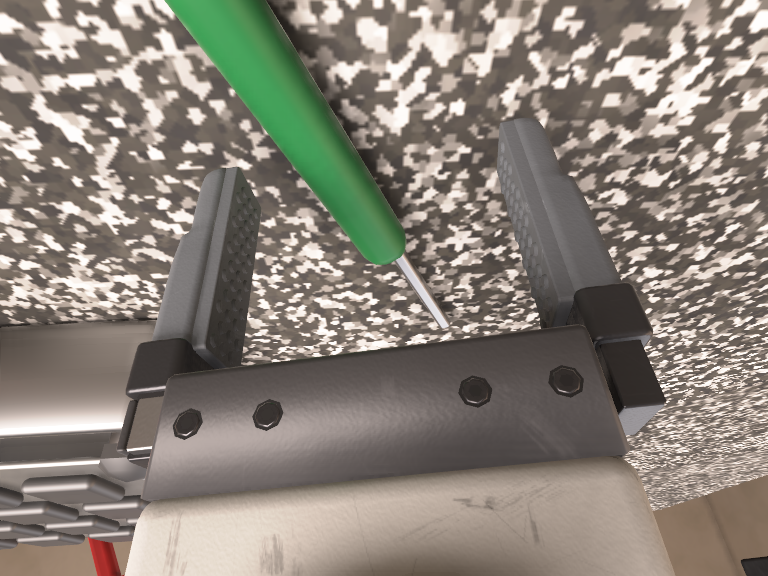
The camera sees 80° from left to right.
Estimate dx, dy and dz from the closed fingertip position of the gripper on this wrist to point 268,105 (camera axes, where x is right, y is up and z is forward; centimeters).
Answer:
(-2.5, 1.2, -1.4)

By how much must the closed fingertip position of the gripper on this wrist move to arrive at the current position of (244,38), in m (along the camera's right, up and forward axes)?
(-0.027, 0.021, -0.026)

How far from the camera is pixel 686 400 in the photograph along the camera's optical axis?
372mm

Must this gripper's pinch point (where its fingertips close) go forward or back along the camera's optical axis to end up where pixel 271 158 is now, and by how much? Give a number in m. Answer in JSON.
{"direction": "forward", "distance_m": 0.022}

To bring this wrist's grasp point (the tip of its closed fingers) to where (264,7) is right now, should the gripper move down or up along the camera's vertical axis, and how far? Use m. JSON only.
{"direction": "up", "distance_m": 0.029}

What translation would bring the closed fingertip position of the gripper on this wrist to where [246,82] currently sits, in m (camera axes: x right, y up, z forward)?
(-0.029, 0.015, -0.018)

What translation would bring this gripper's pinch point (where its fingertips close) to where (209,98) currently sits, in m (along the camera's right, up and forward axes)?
(-0.046, 0.021, 0.003)

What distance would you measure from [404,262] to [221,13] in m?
0.11

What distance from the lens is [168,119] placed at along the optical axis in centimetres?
13.4

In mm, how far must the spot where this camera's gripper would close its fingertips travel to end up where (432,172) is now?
37

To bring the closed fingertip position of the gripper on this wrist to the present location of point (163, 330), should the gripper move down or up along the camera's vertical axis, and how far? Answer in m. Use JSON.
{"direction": "down", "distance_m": 0.042}

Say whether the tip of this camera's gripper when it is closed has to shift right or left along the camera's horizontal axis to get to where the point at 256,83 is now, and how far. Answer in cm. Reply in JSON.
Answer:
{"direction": "left", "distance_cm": 2.7}

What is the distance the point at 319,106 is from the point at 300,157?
15mm

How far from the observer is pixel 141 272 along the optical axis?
19.3cm

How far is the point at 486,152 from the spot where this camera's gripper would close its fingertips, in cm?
4.7

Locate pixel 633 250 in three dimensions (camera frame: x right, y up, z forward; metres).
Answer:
(0.110, 0.016, 0.200)

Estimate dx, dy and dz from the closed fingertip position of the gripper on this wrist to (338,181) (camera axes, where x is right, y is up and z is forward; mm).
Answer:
(-10, -2, 9)

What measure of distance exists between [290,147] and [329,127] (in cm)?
1.2

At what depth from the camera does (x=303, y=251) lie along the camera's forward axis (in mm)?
188

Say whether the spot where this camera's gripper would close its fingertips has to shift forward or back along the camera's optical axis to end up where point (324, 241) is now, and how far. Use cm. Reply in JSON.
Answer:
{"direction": "forward", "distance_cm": 5.7}
